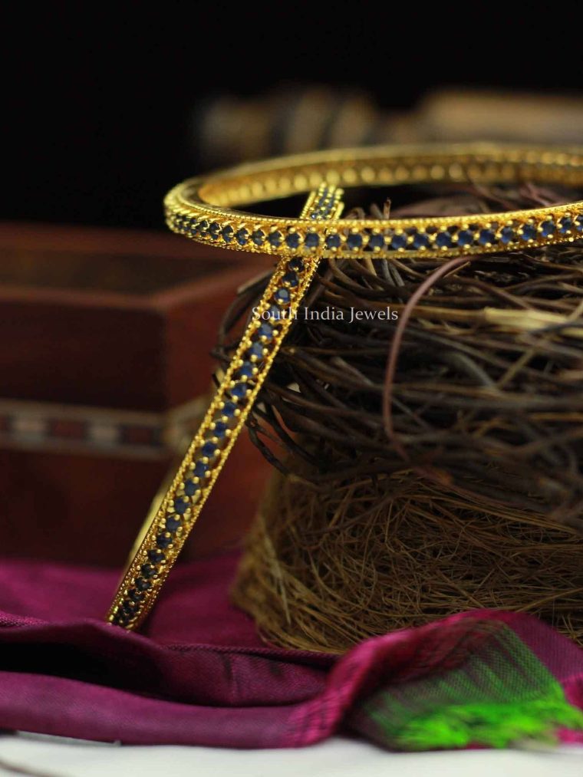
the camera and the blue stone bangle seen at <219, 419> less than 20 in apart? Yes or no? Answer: Yes.
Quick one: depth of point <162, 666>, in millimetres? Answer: 204 mm.
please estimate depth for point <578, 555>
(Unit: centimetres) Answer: 20.0 cm.
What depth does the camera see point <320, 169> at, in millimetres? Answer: 262 mm.
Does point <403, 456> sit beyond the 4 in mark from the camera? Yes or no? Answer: Yes.
